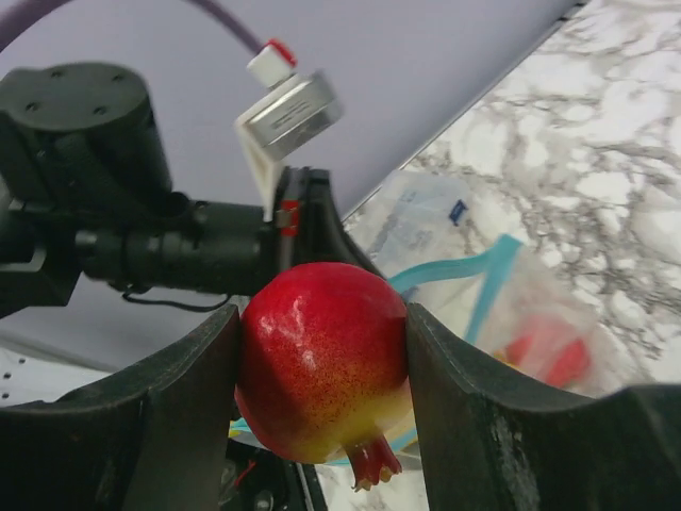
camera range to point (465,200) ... 51.3 centimetres.
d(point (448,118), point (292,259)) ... 58.0 centimetres.
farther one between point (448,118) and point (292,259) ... Point (448,118).
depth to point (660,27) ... 51.0 centimetres.
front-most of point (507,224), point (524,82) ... Point (507,224).
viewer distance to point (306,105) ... 18.8 centimetres.
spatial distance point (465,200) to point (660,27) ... 32.2 centimetres.
